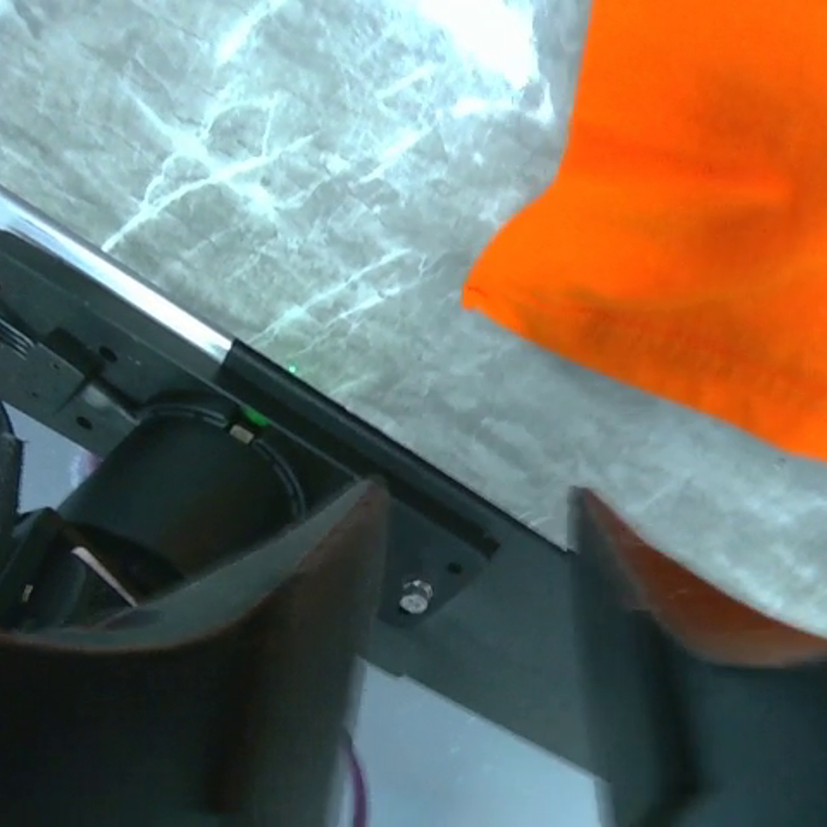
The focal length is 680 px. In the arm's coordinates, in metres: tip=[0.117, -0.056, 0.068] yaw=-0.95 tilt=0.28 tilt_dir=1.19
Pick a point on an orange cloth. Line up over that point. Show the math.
Orange cloth: at (789, 233)
Going straight down, the gripper lands at: (518, 346)
Error right in the picture: about 0.065 m
Error up in the picture: about 0.043 m
Picture right, in the arm's axes = (cos(yaw), sin(yaw)) = (cos(-0.95), sin(-0.95)) = (0.582, -0.813)
Picture up, in the arm's axes = (-sin(yaw), cos(yaw)) = (0.813, 0.582)
Move = error right * picture right + error up * picture up = 0.065 * (0.582, -0.813) + 0.043 * (0.813, 0.582) = (0.073, -0.028) m
Target = tip + move = (0.117, -0.056) + (0.073, -0.028) = (0.190, -0.084) m
Distance to move = sqrt(0.073^2 + (-0.028)^2) = 0.078 m
Lined up to begin with (within 0.02 m)? 0.078 >= 0.02, so no
